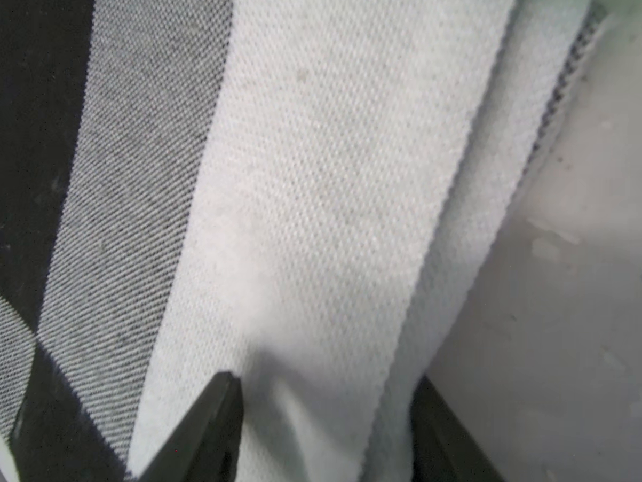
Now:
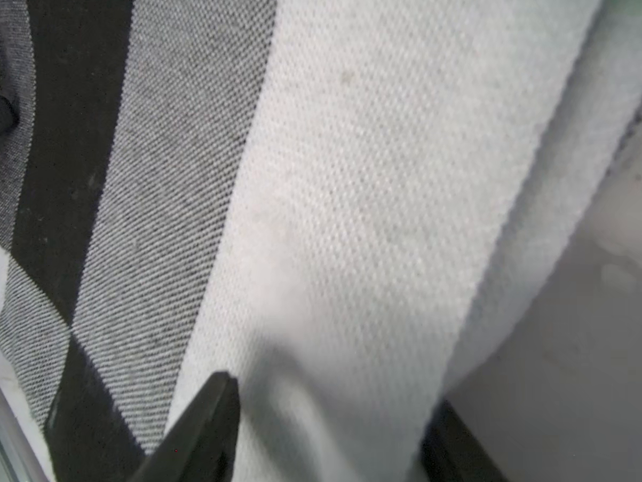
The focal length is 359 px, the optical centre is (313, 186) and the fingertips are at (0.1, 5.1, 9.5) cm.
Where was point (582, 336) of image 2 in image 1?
[519, 305]
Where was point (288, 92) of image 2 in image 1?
[246, 90]
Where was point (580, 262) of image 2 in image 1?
[515, 237]
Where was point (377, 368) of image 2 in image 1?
[341, 338]
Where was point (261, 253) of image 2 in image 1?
[227, 245]
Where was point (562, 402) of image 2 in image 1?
[506, 367]
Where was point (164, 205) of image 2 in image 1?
[129, 205]
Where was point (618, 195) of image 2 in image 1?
[544, 176]
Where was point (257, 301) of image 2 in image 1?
[224, 291]
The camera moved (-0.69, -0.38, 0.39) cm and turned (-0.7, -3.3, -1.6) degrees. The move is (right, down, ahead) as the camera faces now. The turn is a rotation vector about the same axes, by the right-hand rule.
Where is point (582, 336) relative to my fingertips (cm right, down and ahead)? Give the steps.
In image 1: (519, 305)
Lens distortion: small
Corrected for the turn = (519, 305) rotated by (0.7, 3.3, 1.6) degrees = (543, 310)
Shift in x = 543 - 582 = -39 px
Pixels from centre = 543 - 313 = 230 px
Depth = (focal length * move right - pixels from centre * move ahead) / shift = (359 * (-0.69) - 230 * 0.39) / (-39) = (-247.71 - 89.7) / (-39) = -337.41 / (-39) = 8.7 cm
Right of the camera: about 6.5 cm
Down from the camera: about 3.4 cm
From the fingertips = (right, down, depth) - fingertips = (6.5, 3.4, 8.7) - (0.1, 5.1, 9.5) = (6.4, -1.7, -0.8) cm
Would the fingertips close on that exact spot? no
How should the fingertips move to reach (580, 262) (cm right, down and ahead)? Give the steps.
In image 1: (515, 237)
Lens distortion: small
Corrected for the turn = (515, 237) rotated by (0.7, 3.3, 1.6) degrees = (541, 240)
Shift in x = 541 - 580 = -39 px
Pixels from centre = 541 - 313 = 228 px
Depth = (focal length * move right - pixels from centre * move ahead) / shift = (359 * (-0.69) - 228 * 0.39) / (-39) = (-247.71 - 88.92) / (-39) = -336.63 / (-39) = 8.6 cm
Right of the camera = (x - centre x) * depth / focal length = (580 - 313) * 8.6 / 359 = 6.4 cm
Down from the camera = (y - centre y) * depth / focal length = (262 - 186) * 8.6 / 359 = 1.8 cm
From the fingertips = (right, down, depth) - fingertips = (6.4, 1.8, 8.6) - (0.1, 5.1, 9.5) = (6.3, -3.3, -0.9) cm
Would the fingertips close on that exact spot? no
